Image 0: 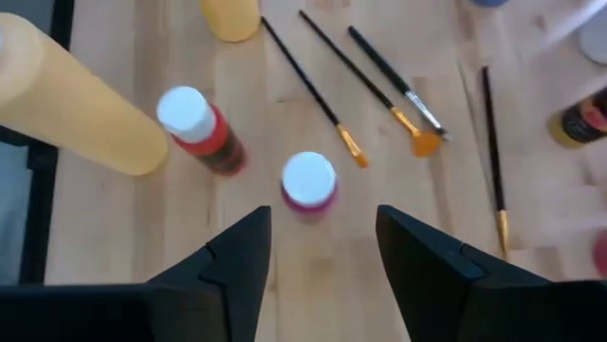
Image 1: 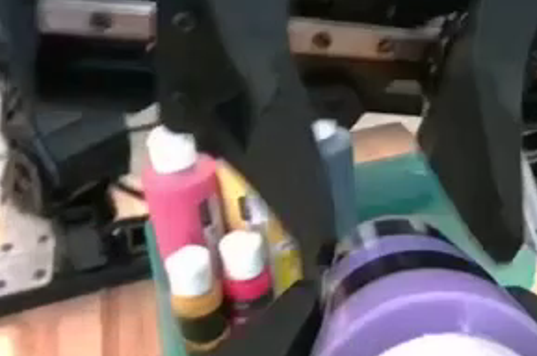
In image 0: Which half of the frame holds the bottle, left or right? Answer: left
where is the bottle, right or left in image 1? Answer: left
